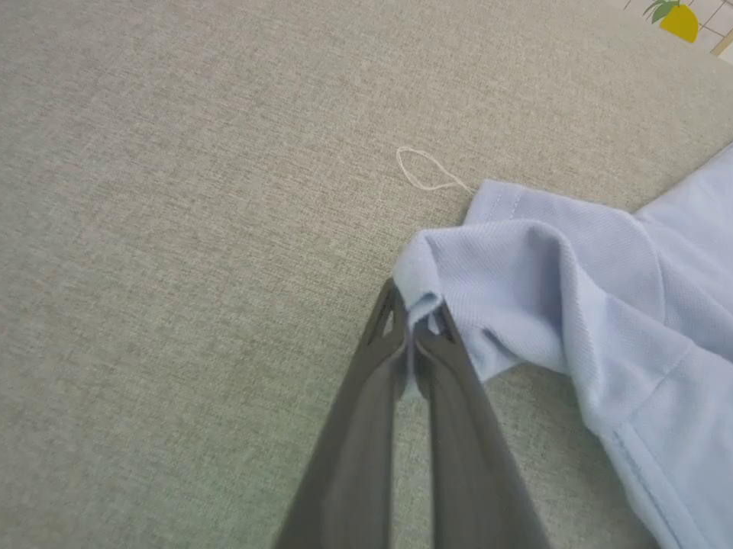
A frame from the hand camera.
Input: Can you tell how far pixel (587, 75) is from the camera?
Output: 220 millimeters
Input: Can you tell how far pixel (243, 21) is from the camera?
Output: 189 millimeters
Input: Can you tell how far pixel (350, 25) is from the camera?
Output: 199 millimeters
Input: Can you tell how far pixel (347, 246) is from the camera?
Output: 149 millimeters
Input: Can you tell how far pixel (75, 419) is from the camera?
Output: 123 millimeters
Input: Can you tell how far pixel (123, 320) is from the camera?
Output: 132 millimeters
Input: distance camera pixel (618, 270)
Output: 152 millimeters
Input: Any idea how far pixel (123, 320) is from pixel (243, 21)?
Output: 155 millimeters
